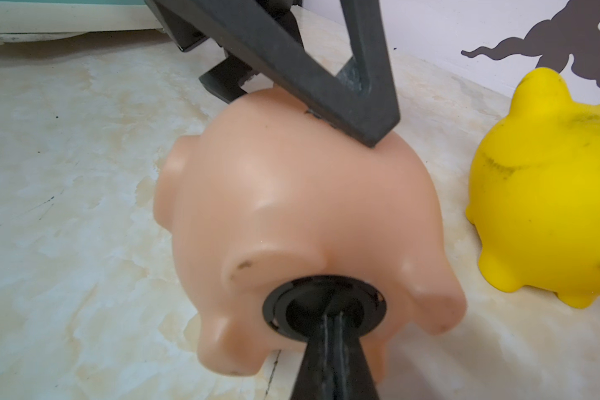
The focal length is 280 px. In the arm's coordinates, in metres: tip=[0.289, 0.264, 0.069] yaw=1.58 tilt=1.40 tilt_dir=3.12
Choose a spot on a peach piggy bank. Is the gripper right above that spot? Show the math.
Peach piggy bank: at (290, 216)
Going straight down, the gripper lands at: (336, 335)
Offset right in the image ≈ -0.019 m
Offset up in the image ≈ 0.010 m
Image right, in the arm's axes = (cos(yaw), sin(yaw)) = (cos(1.58), sin(1.58)) = (-0.009, 1.000)
Image up, in the arm's axes = (-sin(yaw), cos(yaw)) = (-1.000, -0.009)
Move = offset right × image right + offset up × image up = -0.019 × (-0.009, 1.000) + 0.010 × (-1.000, -0.009) = (-0.010, -0.019) m
Target = tip + move = (0.289, 0.264) + (-0.010, -0.019) = (0.279, 0.245) m
Length of the move = √((-0.010)² + (-0.019)²) = 0.021 m
Lined up (within 0.02 m)? 0.021 ≥ 0.02, so no
